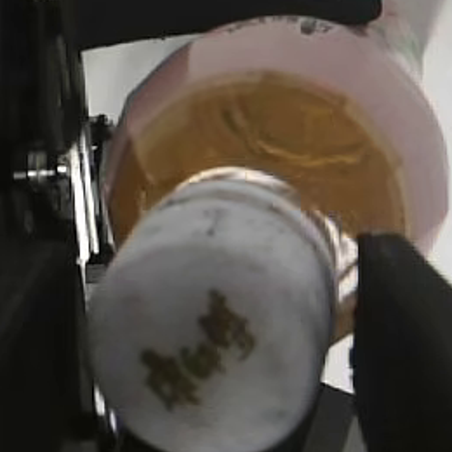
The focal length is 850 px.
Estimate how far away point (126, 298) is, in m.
0.094
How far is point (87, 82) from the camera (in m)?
0.329
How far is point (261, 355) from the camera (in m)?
0.092
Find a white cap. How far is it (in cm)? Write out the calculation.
Position in the image: (211, 306)
Edges: (144, 439), (295, 205)
Size in the image = √((295 - 144)² + (439 - 205)²) = 278 px
True size ≈ 3.2 cm
Depth = focal length × true size / size in the image = 850 × 3.2 / 278 = 9.8 cm
